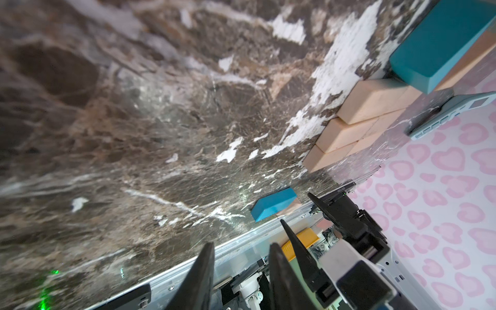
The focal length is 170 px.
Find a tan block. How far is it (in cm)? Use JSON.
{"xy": [340, 133], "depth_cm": 15.3}
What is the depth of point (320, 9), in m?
0.074
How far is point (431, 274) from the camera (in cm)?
61.4
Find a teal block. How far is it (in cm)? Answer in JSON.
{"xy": [274, 202], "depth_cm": 21.3}
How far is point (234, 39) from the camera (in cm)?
6.5
